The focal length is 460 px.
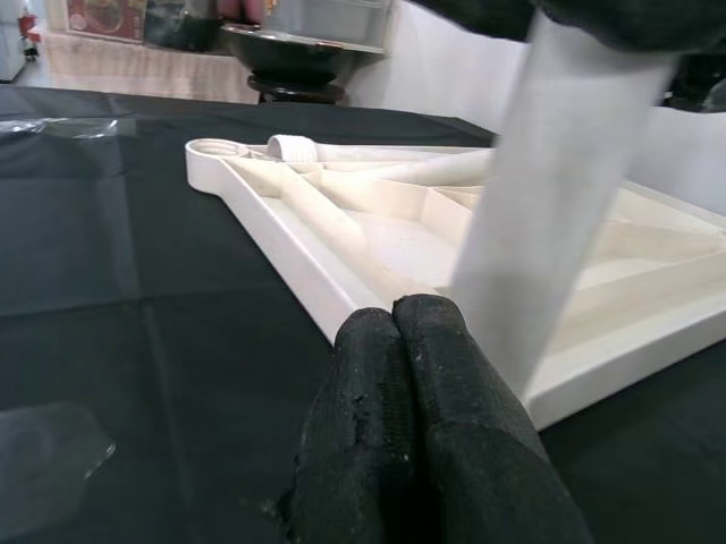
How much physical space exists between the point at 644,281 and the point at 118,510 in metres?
0.273

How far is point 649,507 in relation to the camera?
0.179 m

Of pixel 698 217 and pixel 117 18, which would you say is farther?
pixel 117 18

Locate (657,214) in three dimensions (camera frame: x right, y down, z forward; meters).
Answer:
(0.264, -0.053, 0.417)

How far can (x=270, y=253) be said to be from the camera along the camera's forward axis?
282 mm

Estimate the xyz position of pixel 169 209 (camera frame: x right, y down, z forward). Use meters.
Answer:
(-0.144, -0.047, 0.335)

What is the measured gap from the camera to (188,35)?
1.123 metres

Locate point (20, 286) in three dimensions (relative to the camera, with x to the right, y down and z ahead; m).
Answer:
(-0.174, 0.006, 0.230)

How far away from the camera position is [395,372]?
0.069 metres

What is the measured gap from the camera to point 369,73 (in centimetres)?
109.2

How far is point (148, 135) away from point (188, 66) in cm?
81.1

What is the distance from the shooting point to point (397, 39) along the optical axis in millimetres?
994

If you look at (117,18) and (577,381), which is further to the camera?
(117,18)

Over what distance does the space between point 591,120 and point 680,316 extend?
18.7 centimetres

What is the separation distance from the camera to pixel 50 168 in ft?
1.177

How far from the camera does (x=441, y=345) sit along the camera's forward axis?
0.235ft

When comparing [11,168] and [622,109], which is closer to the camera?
[622,109]

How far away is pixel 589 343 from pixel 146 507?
0.644 ft

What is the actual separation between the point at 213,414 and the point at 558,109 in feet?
0.529

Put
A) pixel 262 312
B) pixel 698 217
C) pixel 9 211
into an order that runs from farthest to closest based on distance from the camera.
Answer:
1. pixel 698 217
2. pixel 9 211
3. pixel 262 312

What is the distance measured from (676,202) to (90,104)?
0.631m

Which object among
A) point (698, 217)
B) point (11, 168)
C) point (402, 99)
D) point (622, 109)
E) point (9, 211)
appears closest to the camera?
point (622, 109)

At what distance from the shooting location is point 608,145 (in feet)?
0.400
